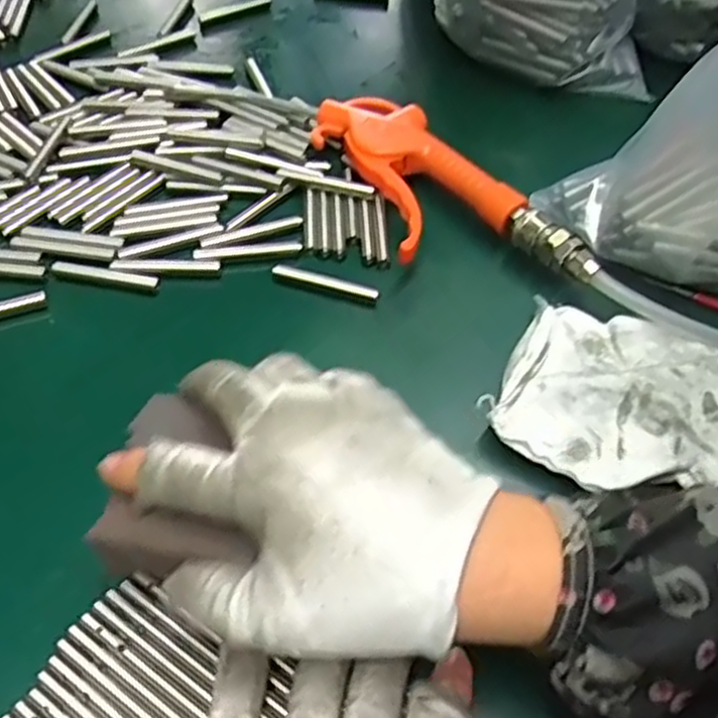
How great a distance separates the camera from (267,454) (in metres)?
0.248

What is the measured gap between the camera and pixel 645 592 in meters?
0.225

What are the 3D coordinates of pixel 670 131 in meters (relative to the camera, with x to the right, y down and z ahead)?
(0.160, -0.117, 0.382)

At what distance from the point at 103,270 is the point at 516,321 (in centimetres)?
22.2

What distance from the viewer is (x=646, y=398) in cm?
33.1

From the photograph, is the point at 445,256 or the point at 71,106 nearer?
the point at 445,256

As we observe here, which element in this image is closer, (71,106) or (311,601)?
(311,601)

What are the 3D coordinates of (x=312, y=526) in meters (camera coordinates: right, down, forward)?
(-0.015, 0.053, 0.235)

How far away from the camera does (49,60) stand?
50.5 cm

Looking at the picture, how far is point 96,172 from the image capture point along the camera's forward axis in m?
0.442

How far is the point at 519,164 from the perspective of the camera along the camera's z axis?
20.81 inches

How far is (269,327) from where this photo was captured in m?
0.393

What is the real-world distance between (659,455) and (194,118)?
33.1cm

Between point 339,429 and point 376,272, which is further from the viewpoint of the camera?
point 376,272

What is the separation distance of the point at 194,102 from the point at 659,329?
1.036 ft

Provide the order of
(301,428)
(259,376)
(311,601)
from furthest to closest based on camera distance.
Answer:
(259,376) → (301,428) → (311,601)

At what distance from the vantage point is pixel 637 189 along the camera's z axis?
0.412 metres

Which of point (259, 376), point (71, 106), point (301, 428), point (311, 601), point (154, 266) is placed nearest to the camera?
point (311, 601)

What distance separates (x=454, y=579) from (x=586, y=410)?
140 millimetres

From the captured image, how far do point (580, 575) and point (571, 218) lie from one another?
0.252 m

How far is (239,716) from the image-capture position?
0.254m

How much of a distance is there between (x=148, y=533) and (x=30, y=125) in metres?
0.317

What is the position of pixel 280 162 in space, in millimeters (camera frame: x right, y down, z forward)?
(-46, -116, 439)
